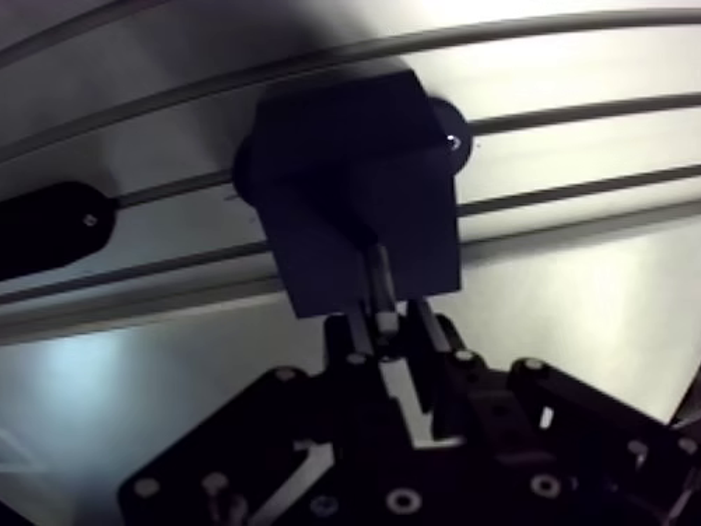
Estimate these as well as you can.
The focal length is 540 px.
farther of the bolt @ (379, 273) and point (521, 239): point (521, 239)
the dark block @ (351, 182) distance from lens (mm): 191
